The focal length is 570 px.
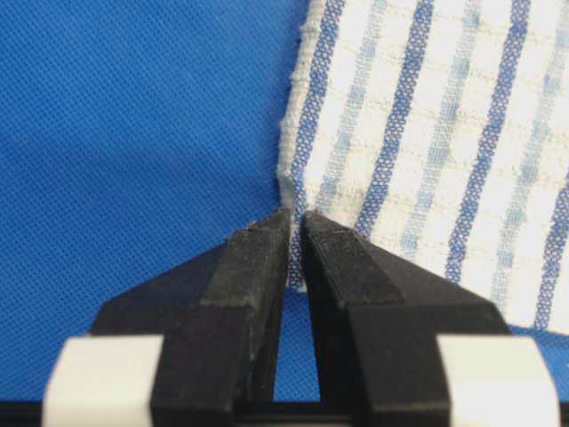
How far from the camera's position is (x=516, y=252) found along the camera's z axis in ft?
0.533

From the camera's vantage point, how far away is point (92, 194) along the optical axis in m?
0.158

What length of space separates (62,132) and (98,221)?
0.026m

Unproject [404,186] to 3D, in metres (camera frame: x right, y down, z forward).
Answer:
(0.039, -0.007, 0.172)

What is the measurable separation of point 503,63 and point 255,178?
0.075 metres

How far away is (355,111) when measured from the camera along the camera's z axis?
6.71 inches

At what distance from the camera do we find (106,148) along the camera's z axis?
15.6cm

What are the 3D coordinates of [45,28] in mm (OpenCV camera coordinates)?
(-62, -49, 152)

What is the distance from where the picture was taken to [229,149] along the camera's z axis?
0.515 feet

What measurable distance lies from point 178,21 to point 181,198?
48 mm

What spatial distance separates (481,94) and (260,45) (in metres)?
0.062

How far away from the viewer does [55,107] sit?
155 millimetres

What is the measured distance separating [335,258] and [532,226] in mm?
84

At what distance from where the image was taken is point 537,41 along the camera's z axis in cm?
15.5

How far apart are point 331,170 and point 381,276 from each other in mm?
81

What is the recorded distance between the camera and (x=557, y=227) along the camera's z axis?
0.535 ft

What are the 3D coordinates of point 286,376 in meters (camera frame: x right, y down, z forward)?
(0.004, 0.048, 0.164)

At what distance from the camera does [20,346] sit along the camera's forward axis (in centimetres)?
16.3
